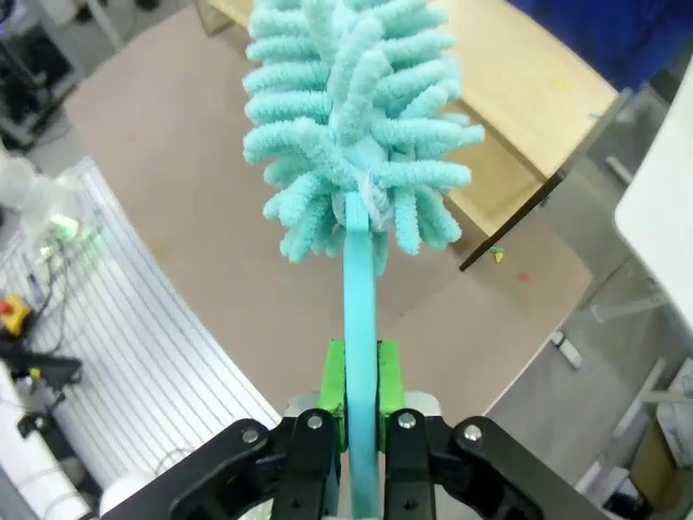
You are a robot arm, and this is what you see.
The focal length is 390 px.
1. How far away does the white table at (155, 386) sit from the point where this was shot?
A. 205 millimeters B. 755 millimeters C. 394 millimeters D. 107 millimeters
B
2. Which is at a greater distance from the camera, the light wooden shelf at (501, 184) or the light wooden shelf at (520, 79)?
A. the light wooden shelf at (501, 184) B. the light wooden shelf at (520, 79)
A
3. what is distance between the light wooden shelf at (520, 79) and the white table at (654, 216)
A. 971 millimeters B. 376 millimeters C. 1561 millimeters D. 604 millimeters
D
